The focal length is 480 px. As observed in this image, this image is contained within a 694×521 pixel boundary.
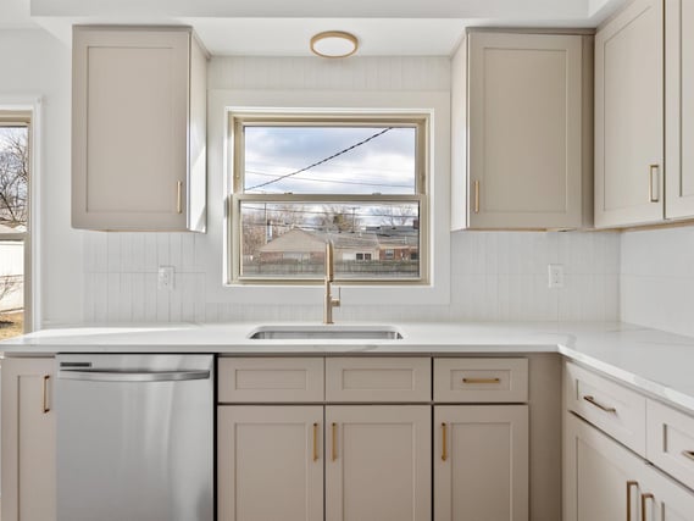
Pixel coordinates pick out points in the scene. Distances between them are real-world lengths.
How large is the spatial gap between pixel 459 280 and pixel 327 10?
4.47 feet

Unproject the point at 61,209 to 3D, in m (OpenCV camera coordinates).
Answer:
(-1.41, -0.25, 2.37)

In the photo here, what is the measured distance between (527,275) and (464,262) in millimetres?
320

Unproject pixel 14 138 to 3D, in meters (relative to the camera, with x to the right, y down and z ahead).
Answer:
(-1.69, -0.62, 2.45)

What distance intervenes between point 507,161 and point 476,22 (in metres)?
0.60

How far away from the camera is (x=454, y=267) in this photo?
2.41m

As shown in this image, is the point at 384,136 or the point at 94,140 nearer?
the point at 94,140

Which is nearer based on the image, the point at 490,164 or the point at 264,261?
the point at 490,164

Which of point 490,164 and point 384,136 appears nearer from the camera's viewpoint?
point 490,164

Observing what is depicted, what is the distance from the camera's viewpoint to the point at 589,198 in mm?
2109

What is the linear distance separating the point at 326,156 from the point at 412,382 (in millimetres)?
1284

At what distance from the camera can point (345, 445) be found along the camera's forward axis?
5.88ft

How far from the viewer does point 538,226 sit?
2095 millimetres

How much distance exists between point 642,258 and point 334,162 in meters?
1.53

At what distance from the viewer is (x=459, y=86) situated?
2235 millimetres

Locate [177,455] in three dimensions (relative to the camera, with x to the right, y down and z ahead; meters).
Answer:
(-0.62, 0.71, 1.76)

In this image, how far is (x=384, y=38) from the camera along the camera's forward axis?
219 centimetres

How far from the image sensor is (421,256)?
2.52m

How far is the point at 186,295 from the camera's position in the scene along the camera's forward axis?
7.87 ft

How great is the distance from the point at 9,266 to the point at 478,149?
2.38 meters

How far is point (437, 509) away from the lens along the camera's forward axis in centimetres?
180
